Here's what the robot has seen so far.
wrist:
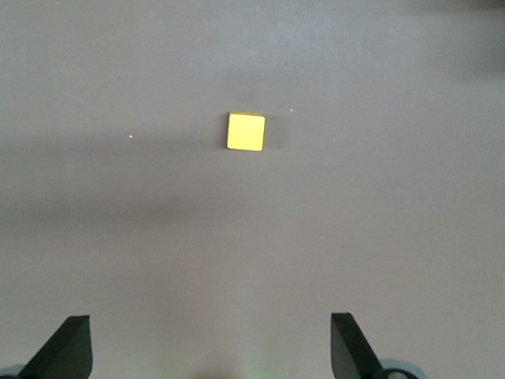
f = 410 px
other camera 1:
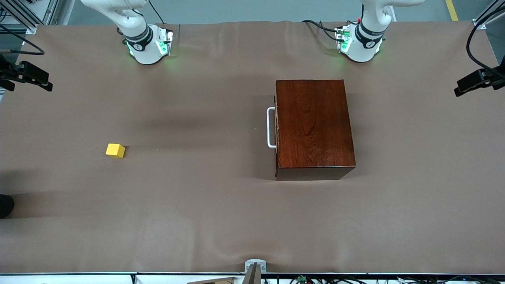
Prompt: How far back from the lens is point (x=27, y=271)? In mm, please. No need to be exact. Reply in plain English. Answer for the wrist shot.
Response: Point (x=27, y=271) sits about 660 mm away.

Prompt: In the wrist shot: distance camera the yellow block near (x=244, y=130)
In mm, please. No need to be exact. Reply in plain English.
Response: Depth: 578 mm.

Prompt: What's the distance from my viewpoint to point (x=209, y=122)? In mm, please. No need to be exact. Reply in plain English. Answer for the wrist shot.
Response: Roughly 613 mm.

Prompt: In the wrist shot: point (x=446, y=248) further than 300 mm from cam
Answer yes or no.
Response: Yes

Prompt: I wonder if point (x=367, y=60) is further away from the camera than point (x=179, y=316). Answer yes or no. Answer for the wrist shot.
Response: No

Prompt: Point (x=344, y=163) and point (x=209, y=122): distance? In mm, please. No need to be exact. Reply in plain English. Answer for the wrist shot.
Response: My estimate is 220 mm.

